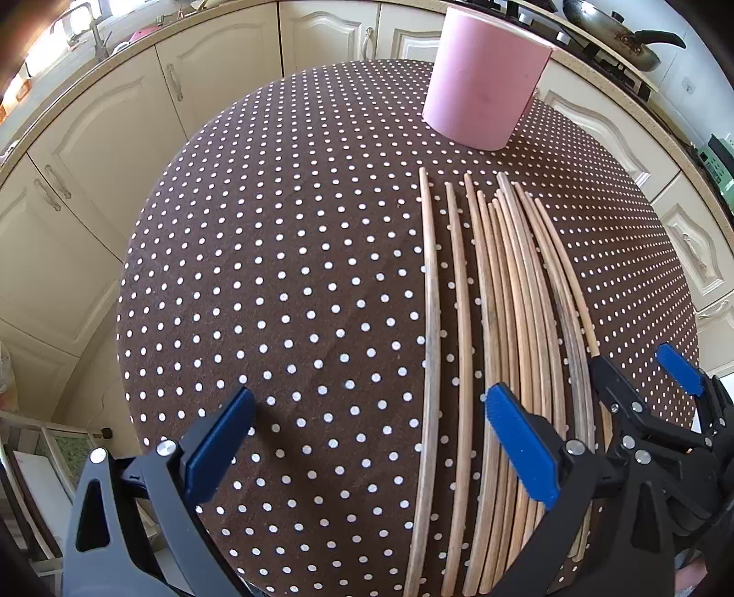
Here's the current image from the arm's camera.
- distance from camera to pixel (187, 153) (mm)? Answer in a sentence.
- In camera coordinates, pixel (187, 153) has a depth of 173 mm.
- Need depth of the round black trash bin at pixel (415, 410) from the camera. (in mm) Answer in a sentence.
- There isn't a round black trash bin in this view.
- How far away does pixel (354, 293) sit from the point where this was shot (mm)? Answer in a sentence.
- Pixel (354, 293) appears at a camera distance of 139 mm.
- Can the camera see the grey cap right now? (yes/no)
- no
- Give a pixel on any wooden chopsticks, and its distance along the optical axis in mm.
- (505, 322), 136 mm
